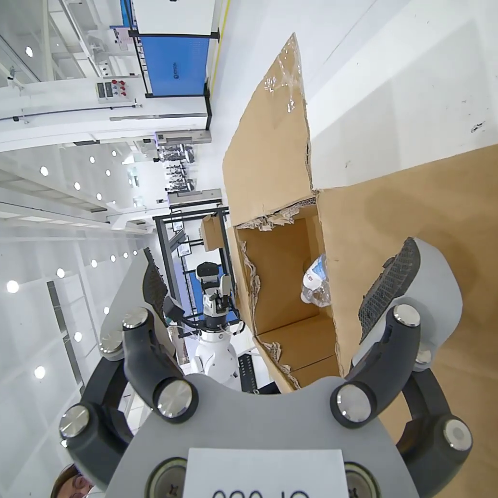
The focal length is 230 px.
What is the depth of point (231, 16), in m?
2.323
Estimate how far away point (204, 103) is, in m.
4.009
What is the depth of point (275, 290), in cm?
46.7
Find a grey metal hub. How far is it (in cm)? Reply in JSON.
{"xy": [75, 419], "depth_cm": 6.0}
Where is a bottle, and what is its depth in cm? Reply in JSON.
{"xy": [314, 287], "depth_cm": 42.0}
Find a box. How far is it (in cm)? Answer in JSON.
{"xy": [212, 235], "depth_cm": 147.7}
